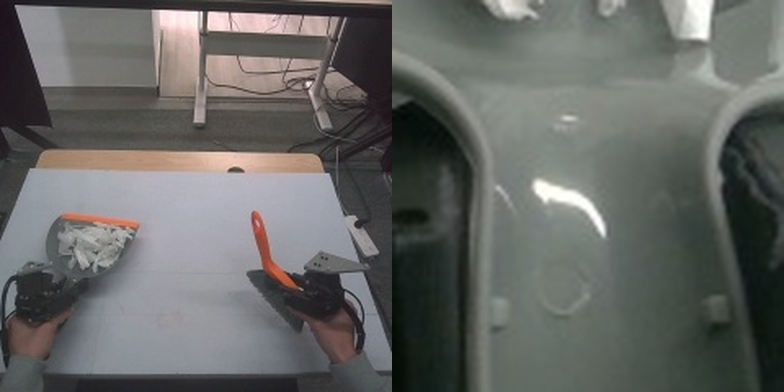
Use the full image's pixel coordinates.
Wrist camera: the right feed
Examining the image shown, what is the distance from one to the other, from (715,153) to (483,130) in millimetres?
27

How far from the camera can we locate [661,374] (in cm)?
9.0

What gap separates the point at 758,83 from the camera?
0.360ft

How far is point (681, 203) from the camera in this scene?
3.94 inches

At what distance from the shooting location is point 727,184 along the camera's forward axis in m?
0.102

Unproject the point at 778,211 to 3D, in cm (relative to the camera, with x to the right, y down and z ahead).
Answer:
(2.0, 0.2, 9.1)

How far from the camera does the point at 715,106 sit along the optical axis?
0.108 meters

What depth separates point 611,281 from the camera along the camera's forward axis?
9.5 centimetres

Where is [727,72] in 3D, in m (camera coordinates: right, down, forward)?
(0.020, -0.018, 0.124)

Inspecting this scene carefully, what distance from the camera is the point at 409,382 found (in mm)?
82

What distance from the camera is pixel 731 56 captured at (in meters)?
0.129

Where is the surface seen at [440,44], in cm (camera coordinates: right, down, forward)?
(-2.1, -2.2, 12.2)

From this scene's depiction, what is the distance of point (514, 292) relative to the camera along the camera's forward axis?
0.303 ft
